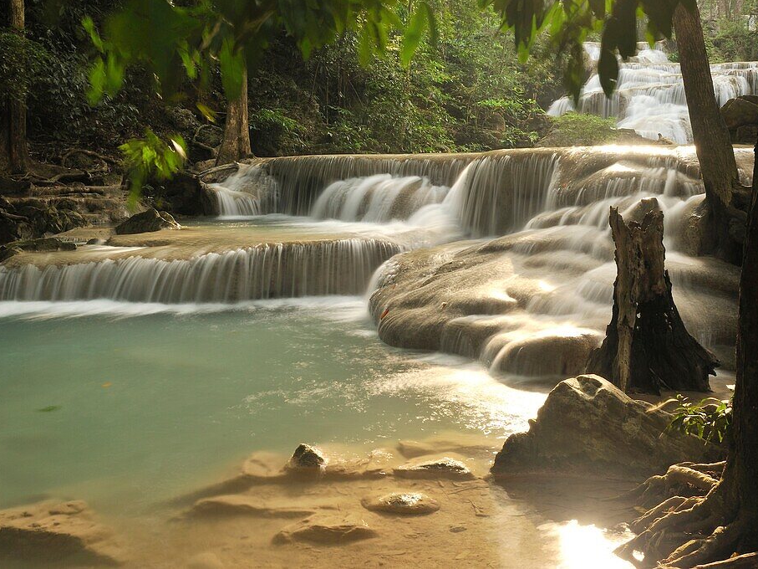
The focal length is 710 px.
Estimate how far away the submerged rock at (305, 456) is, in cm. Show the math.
Edges: (289, 460), (326, 460)
Physical size: about 21.4 cm
Apparent size = 326 - 289 = 37 px
Depth = focal length * physical size / apparent size = 710 * 21.4 / 37 = 410.6 cm
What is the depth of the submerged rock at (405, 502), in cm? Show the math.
Edges: (361, 503), (438, 503)
Physical size: about 37.9 cm
Apparent size = 438 - 361 = 77 px
Depth = focal length * physical size / apparent size = 710 * 37.9 / 77 = 349.5 cm
